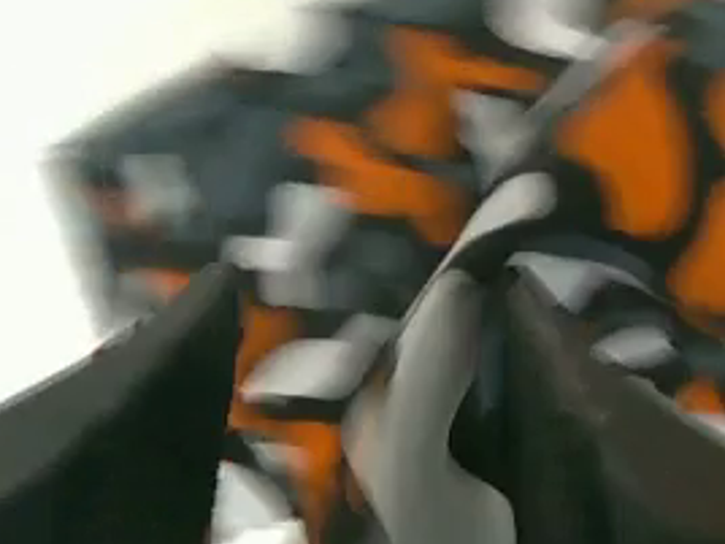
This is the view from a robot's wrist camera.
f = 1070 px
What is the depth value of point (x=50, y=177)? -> Maybe 14.8 in.
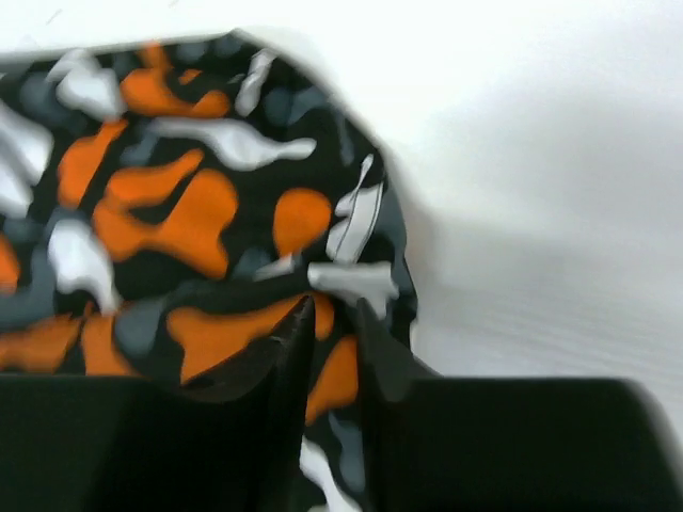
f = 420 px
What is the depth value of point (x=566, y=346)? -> Maybe 6.8 in.
